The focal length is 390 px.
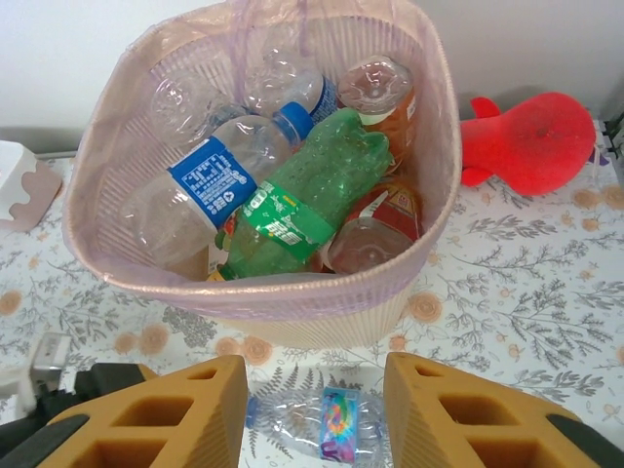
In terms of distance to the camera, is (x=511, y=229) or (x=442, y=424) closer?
(x=442, y=424)

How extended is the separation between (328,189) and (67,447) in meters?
0.211

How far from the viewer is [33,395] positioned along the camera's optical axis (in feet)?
1.002

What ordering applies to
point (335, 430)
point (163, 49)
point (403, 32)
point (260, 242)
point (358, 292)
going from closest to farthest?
point (358, 292) → point (260, 242) → point (403, 32) → point (163, 49) → point (335, 430)

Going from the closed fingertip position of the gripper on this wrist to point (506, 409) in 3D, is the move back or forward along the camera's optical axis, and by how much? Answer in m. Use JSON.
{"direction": "back", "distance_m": 0.028}

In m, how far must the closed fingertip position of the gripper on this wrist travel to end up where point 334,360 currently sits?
0.389

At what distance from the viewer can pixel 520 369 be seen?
424 mm

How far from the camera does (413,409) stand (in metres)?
0.069

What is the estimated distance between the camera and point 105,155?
0.278 meters

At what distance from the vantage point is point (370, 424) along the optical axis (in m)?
0.395

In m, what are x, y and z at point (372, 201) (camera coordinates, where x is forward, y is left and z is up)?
(0.273, -0.042, 0.023)

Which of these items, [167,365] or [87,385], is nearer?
[87,385]

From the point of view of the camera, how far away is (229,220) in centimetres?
27.4

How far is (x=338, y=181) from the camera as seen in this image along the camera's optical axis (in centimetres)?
25.4

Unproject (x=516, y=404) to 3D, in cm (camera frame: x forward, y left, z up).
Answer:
(6.7, -3.6, -3.0)

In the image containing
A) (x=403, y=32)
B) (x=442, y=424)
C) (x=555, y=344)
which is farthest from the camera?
(x=555, y=344)

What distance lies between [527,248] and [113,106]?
47.8cm

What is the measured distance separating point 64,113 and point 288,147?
0.607 m

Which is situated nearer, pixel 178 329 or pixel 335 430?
pixel 335 430

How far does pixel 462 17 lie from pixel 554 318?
382mm

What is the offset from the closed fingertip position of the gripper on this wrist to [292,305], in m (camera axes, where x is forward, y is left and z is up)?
(0.131, 0.013, -0.008)

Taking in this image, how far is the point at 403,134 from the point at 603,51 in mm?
419

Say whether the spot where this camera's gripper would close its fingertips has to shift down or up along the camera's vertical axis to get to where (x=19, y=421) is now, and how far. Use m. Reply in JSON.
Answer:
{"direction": "down", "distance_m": 0.106}

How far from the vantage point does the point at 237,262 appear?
26.2 cm

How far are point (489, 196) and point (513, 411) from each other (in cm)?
50.9

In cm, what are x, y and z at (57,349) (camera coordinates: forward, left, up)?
(34.9, 23.5, -10.7)

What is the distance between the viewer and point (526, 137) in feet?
1.500
